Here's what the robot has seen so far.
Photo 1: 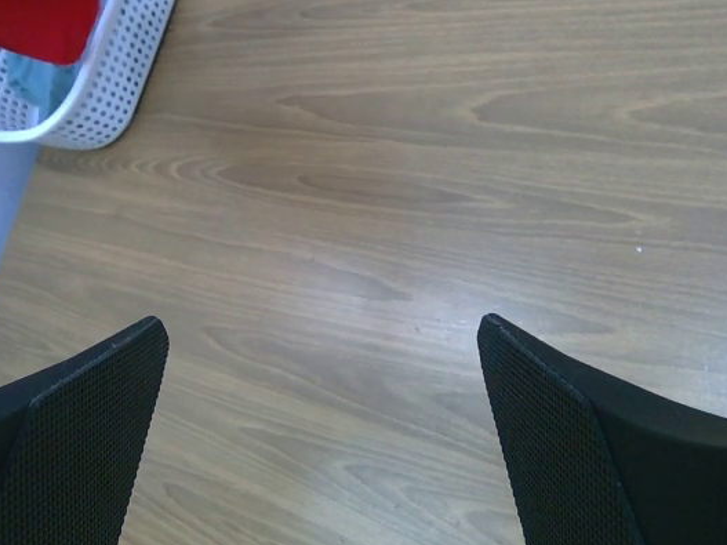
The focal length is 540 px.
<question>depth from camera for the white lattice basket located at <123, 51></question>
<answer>21.3 in.</answer>
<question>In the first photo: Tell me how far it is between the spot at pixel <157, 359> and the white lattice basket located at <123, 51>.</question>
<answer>20.1 in.</answer>
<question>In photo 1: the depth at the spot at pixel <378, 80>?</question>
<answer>18.0 in.</answer>
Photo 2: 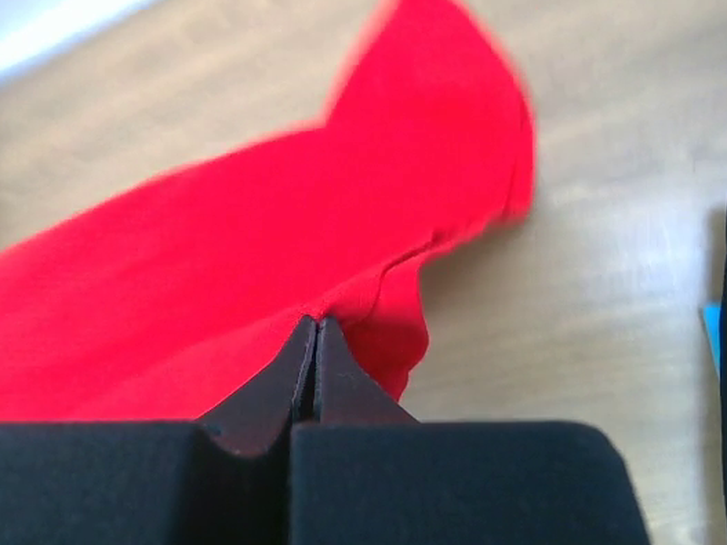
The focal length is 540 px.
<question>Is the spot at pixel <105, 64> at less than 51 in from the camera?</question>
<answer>Yes.</answer>
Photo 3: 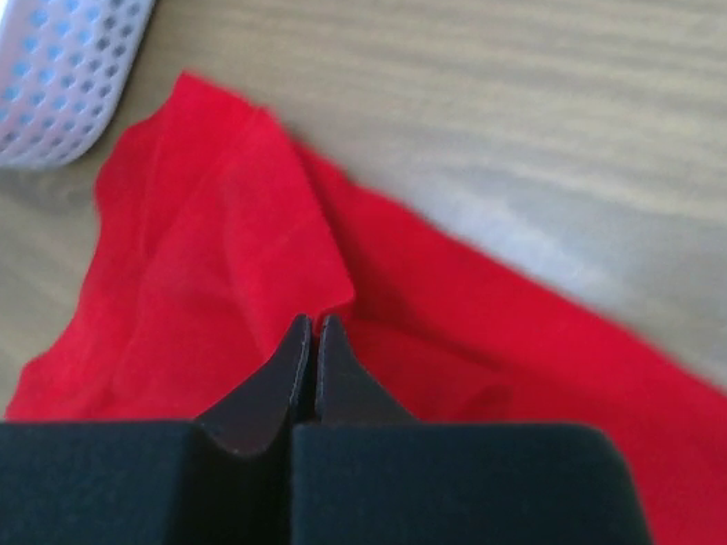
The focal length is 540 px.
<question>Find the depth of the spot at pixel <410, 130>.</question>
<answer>8.7 in.</answer>
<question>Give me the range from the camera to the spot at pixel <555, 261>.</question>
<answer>7.6 in.</answer>
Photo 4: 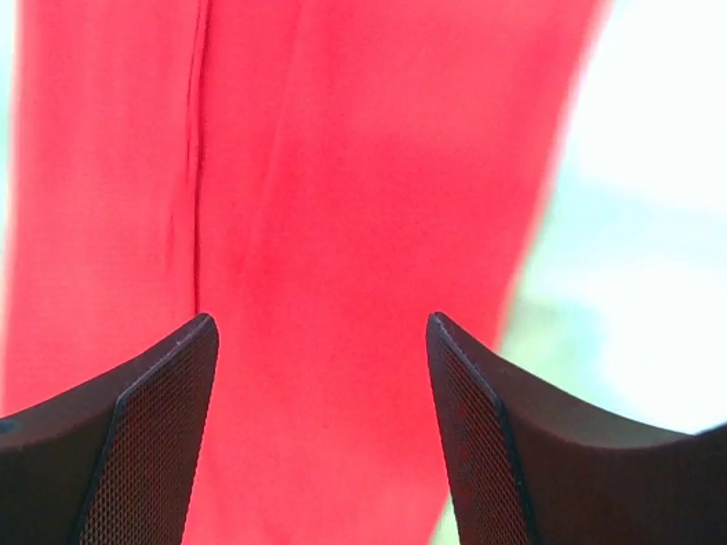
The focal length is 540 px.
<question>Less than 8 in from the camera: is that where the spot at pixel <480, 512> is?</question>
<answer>Yes.</answer>
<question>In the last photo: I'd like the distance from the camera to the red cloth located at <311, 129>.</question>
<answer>8.9 in.</answer>
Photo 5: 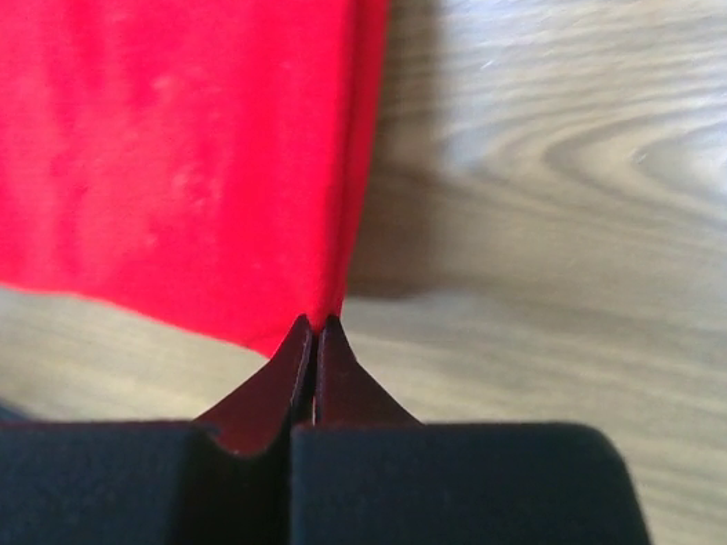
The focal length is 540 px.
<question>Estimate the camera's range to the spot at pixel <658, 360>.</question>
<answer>6.0 in.</answer>
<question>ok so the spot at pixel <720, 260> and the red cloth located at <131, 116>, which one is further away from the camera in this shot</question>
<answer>The red cloth located at <131, 116>.</answer>
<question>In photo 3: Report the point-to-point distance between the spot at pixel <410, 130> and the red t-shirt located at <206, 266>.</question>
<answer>4.2 in.</answer>
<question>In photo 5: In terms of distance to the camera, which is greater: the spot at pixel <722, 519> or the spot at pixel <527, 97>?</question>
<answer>The spot at pixel <722, 519>.</answer>
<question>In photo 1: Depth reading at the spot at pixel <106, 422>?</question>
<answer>4.4 in.</answer>
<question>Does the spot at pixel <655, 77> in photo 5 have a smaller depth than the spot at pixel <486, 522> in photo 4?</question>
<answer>No.</answer>
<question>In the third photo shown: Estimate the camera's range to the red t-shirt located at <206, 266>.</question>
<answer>9.4 in.</answer>
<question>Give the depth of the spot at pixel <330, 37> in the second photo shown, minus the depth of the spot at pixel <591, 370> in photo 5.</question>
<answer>10.6 in.</answer>
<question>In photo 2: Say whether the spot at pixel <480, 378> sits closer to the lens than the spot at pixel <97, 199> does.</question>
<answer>Yes.</answer>
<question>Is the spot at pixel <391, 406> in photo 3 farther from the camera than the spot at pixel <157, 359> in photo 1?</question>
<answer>No.</answer>
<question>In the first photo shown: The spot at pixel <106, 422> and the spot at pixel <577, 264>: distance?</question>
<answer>12.3 in.</answer>
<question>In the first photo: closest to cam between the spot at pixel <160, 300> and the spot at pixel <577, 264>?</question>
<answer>The spot at pixel <577, 264>.</answer>
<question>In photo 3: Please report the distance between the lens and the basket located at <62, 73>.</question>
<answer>9.8 in.</answer>
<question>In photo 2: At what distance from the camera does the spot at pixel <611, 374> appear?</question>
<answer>13.2 in.</answer>
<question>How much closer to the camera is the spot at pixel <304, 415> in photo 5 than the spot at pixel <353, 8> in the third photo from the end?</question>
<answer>5.8 in.</answer>
